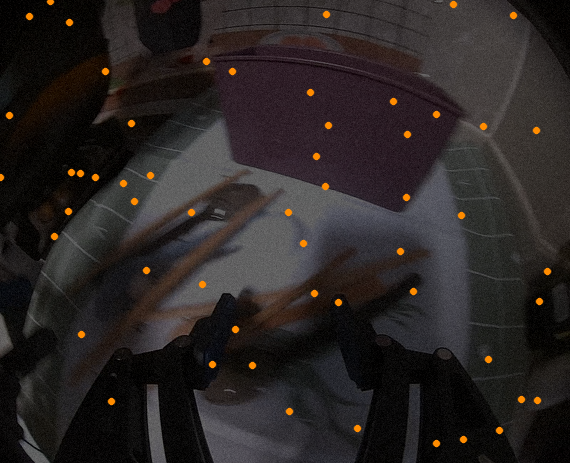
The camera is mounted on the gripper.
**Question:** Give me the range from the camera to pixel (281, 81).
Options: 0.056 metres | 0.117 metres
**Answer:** 0.117 metres

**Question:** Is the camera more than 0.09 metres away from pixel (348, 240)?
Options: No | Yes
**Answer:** Yes

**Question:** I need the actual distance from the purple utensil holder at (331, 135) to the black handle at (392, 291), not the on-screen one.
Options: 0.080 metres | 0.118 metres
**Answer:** 0.118 metres

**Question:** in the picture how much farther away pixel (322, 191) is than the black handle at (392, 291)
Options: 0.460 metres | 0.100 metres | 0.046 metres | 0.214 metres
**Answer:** 0.046 metres

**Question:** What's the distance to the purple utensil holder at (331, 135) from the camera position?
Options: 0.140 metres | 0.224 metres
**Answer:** 0.140 metres

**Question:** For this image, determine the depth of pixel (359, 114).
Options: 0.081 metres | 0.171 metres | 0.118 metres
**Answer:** 0.118 metres

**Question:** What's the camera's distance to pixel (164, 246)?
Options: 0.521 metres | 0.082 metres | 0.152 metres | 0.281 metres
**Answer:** 0.152 metres

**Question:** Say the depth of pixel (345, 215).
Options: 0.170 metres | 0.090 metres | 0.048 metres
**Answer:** 0.170 metres

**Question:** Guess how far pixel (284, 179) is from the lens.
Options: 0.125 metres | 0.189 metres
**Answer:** 0.189 metres

